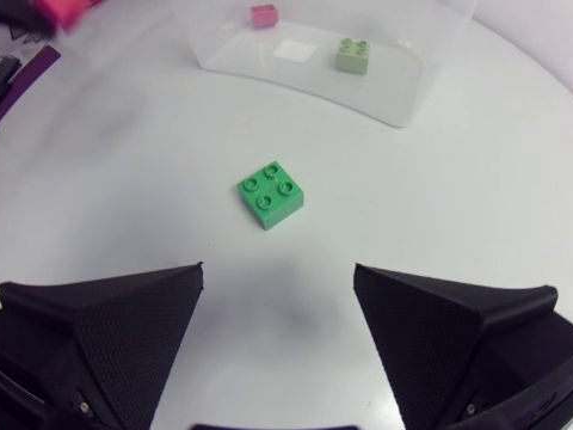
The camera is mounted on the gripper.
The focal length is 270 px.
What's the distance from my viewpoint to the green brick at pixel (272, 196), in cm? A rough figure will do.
17
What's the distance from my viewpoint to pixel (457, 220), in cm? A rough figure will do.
18
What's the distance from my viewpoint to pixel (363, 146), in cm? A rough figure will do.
20
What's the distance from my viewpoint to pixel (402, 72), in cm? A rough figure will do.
24
